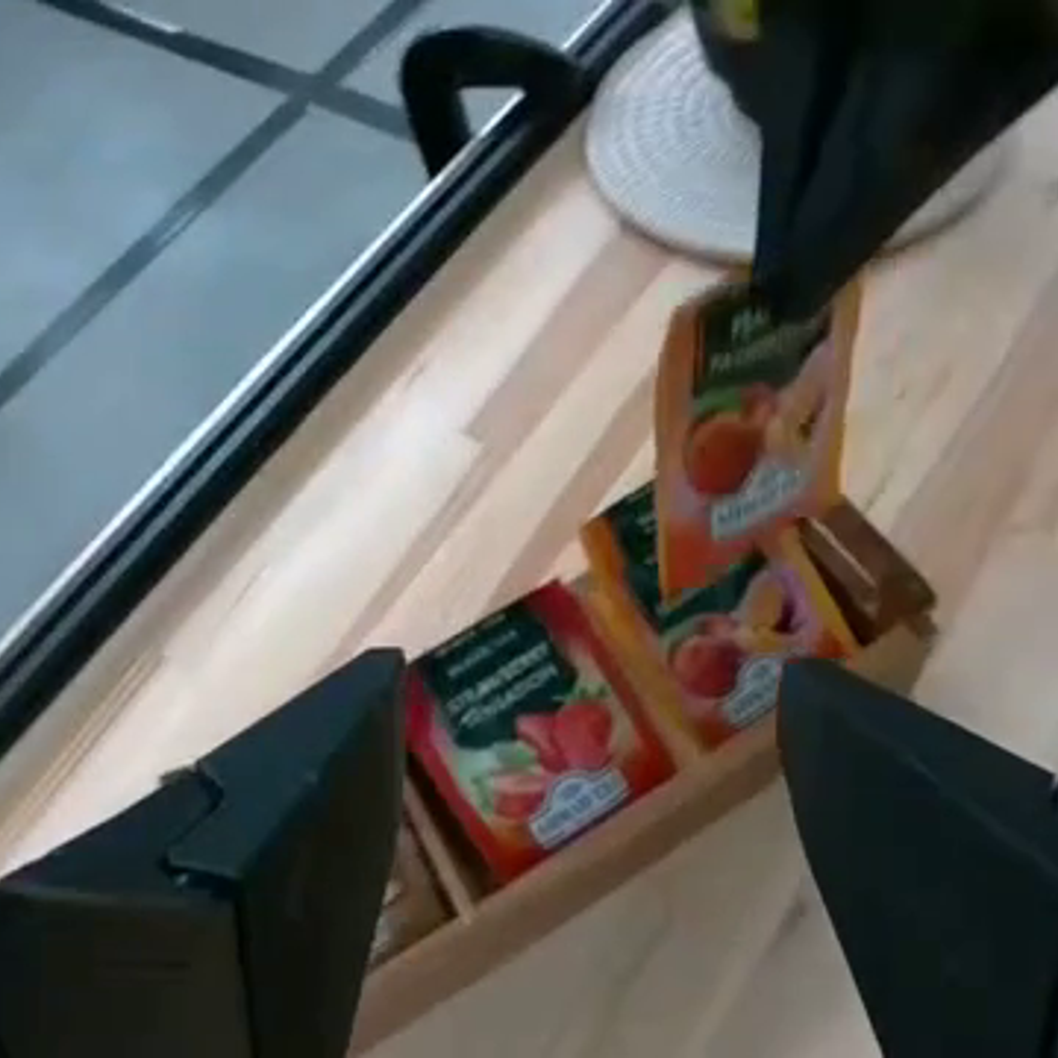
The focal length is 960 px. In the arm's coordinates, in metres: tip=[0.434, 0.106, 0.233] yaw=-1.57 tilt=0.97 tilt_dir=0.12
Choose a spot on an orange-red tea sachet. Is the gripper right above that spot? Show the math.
Orange-red tea sachet: pixel (745, 442)
Where the gripper would land: (681, 1012)
Gap right in the image: about 0.030 m
Gap up in the image: about 0.109 m
Image right, in the arm's axes = (cos(yaw), sin(yaw)) = (cos(-1.57), sin(-1.57)) = (0.001, -1.000)
Image up, in the arm's axes = (-sin(yaw), cos(yaw)) = (1.000, 0.001)
Move = gap right * image right + gap up * image up = 0.030 * (0.001, -1.000) + 0.109 * (1.000, 0.001) = (0.109, -0.030) m
New position = tip + move = (0.434, 0.106) + (0.109, -0.030) = (0.543, 0.076) m
Distance to move = sqrt(0.109^2 + (-0.030)^2) = 0.113 m
Lined up (within 0.02 m)? 0.113 >= 0.02, so no
